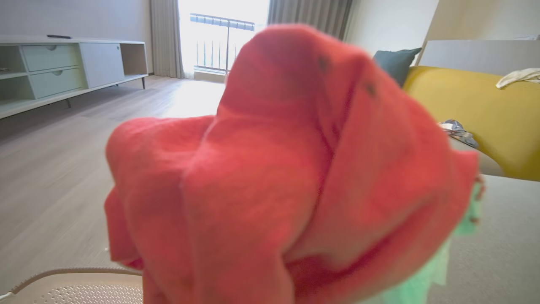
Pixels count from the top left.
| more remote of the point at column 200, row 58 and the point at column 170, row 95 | point at column 200, row 58 |
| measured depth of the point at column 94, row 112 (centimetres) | 156 |
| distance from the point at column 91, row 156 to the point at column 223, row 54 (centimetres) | 291 |
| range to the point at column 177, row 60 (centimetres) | 318 |
